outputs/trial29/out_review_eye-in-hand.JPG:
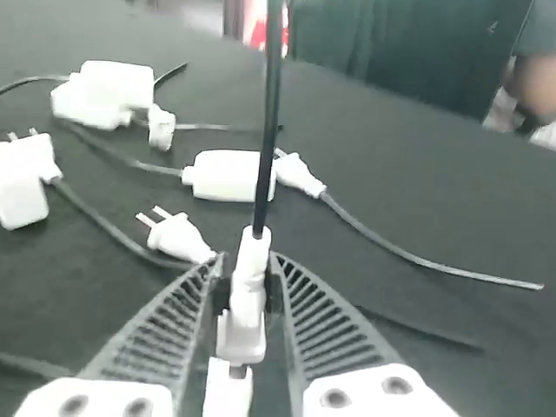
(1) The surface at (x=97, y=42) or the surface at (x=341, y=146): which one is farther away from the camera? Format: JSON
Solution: {"value": "surface at (x=97, y=42)"}
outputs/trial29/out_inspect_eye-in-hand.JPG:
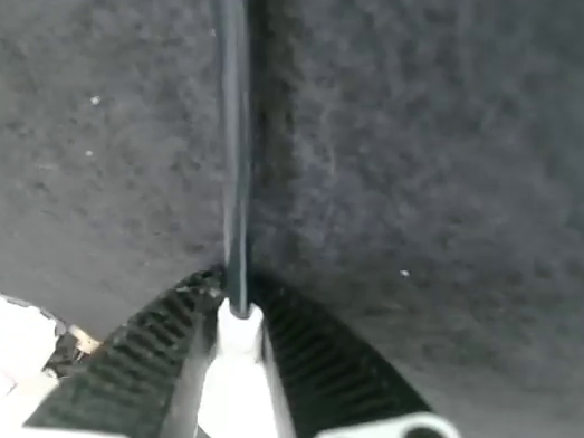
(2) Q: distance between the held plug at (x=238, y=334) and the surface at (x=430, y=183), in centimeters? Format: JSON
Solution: {"value_cm": 5.8}
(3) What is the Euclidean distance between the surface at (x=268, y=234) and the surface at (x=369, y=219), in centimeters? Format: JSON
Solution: {"value_cm": 2.3}
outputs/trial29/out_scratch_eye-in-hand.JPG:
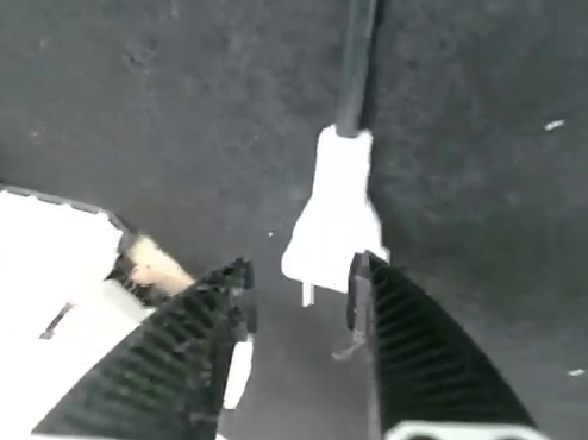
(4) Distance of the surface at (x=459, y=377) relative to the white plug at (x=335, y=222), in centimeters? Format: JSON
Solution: {"value_cm": 4.7}
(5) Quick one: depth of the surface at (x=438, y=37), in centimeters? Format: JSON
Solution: {"value_cm": 9.3}
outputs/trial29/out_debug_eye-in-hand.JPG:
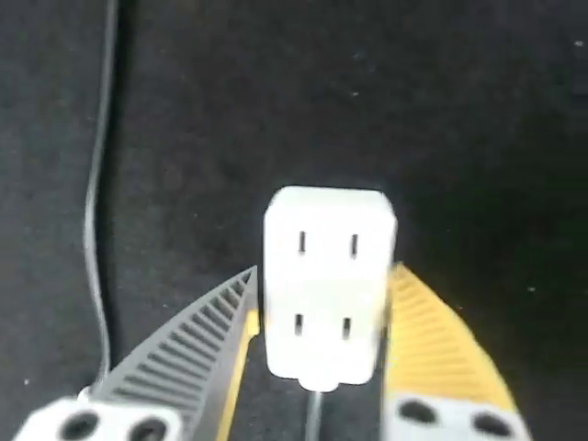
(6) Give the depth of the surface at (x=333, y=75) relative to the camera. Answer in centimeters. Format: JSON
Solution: {"value_cm": 13.8}
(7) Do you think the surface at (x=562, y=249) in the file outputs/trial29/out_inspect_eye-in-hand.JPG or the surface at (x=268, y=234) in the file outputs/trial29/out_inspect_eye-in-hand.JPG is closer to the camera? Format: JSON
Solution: {"value": "surface at (x=562, y=249) in the file outputs/trial29/out_inspect_eye-in-hand.JPG"}
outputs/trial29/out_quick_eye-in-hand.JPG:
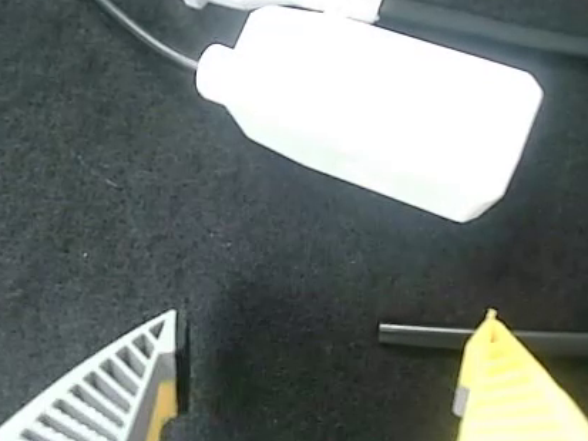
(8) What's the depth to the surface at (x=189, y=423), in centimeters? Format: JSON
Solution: {"value_cm": 15.7}
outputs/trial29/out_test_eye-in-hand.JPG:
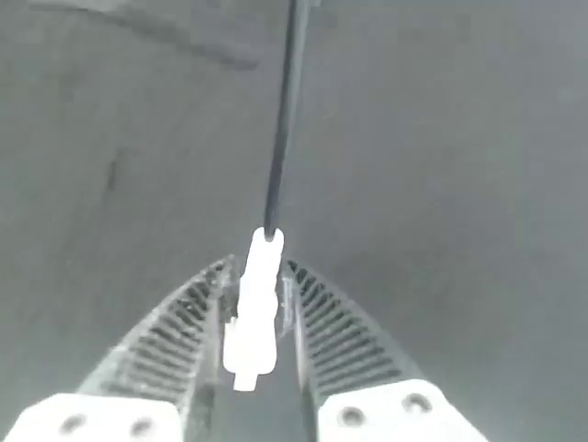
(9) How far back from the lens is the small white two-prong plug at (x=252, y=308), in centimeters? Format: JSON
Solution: {"value_cm": 12.2}
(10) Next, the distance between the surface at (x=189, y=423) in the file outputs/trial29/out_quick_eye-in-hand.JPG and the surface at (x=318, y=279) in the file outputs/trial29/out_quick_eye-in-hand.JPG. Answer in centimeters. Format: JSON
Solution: {"value_cm": 4.8}
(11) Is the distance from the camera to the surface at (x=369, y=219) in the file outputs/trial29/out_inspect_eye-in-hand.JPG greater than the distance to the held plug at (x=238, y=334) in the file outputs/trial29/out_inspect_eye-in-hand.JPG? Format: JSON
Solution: {"value": false}
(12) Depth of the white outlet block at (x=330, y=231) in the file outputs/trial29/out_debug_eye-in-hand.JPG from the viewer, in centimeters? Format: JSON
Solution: {"value_cm": 11.3}
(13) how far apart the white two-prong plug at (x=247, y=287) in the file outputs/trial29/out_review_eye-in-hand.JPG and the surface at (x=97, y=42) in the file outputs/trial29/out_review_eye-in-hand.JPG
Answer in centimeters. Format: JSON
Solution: {"value_cm": 36.9}
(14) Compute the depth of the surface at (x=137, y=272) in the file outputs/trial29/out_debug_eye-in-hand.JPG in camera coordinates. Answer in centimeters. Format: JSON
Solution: {"value_cm": 16.7}
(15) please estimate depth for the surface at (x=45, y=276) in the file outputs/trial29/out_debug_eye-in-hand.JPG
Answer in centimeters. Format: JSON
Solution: {"value_cm": 17.8}
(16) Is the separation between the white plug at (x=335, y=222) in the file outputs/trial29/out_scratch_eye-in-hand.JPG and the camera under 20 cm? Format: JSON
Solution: {"value": true}
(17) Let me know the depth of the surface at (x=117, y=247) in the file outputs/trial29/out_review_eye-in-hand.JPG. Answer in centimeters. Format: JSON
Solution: {"value_cm": 19.9}
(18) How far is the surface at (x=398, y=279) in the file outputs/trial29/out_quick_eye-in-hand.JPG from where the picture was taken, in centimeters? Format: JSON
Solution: {"value_cm": 15.4}
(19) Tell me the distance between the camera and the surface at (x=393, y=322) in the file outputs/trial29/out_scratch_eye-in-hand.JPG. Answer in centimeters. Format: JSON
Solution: {"value_cm": 10.5}
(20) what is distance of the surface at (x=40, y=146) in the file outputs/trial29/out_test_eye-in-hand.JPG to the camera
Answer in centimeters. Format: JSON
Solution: {"value_cm": 18.5}
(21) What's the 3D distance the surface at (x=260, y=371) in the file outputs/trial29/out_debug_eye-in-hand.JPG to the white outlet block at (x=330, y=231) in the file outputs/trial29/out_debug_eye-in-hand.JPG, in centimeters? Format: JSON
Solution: {"value_cm": 8.0}
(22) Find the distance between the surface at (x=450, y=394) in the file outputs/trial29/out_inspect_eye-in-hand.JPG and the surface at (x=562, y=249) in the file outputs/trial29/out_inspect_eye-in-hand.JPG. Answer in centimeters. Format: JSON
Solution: {"value_cm": 6.2}
